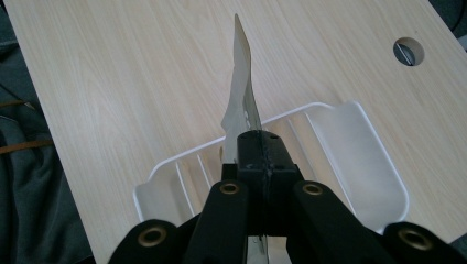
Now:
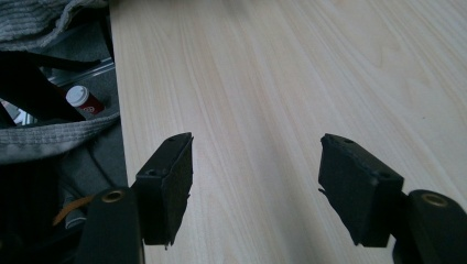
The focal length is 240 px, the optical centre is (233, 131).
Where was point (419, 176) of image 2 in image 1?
[196, 60]
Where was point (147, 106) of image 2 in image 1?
[36, 27]
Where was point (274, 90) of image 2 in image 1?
[126, 18]
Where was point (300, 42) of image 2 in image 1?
out of view
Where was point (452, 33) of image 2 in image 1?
out of view
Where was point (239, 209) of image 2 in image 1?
[106, 84]
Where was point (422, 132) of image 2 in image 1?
[200, 39]
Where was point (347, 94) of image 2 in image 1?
[167, 20]
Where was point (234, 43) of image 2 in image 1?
out of view
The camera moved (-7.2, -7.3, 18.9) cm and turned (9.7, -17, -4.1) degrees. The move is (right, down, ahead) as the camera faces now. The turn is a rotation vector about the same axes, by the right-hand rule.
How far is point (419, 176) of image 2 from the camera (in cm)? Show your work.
Same point in image 1: (196, 60)
Lens distortion: small
Without the rotation = (196, 60) rotated by (-9.7, 17, 4.1) degrees = (271, 103)
Shift in x = 271 - 419 = -148 px
Pixels from centre = 271 - 233 = 38 px
Depth = (focal length * move right - pixels from centre * move ahead) / shift = (240 * (-7.2) - 38 * 18.9) / (-148) = (-1728 - 718.2) / (-148) = -2446.2 / (-148) = 16.5 cm
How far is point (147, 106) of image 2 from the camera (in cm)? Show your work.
Same point in image 1: (36, 27)
Lens distortion: small
Without the rotation = (36, 27) rotated by (-9.7, 17, 4.1) degrees = (145, 76)
Shift in y = 76 - 106 = -30 px
Pixels from centre = 76 - 131 = -55 px
Depth = (focal length * move down - pixels from centre * move ahead) / shift = (240 * (-7.3) - (-55) * 18.9) / (-30) = (-1752 - (-1039.5)) / (-30) = -712.5 / (-30) = 23.8 cm
